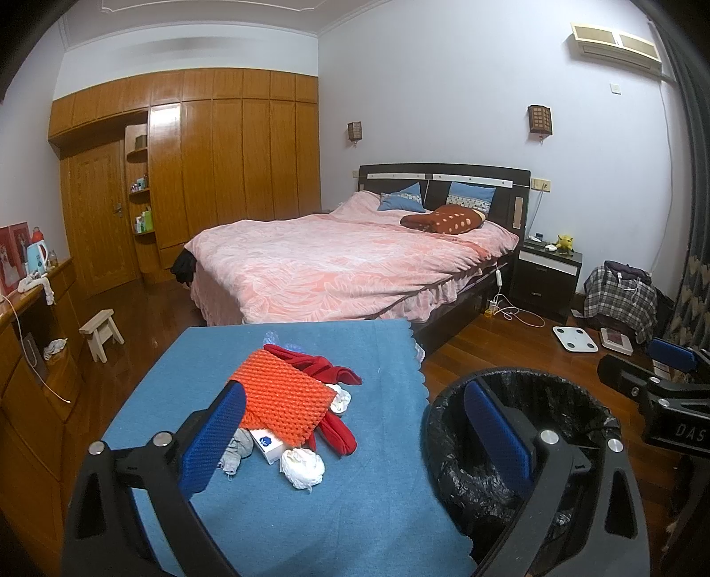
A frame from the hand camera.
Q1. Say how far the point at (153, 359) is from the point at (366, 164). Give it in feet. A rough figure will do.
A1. 9 feet.

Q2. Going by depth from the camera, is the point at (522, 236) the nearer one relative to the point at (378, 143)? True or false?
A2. True.

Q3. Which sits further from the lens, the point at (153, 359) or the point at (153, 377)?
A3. The point at (153, 359).

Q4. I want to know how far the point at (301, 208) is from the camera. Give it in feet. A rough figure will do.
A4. 12 feet.

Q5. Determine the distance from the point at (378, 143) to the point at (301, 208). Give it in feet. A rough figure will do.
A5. 5 feet.

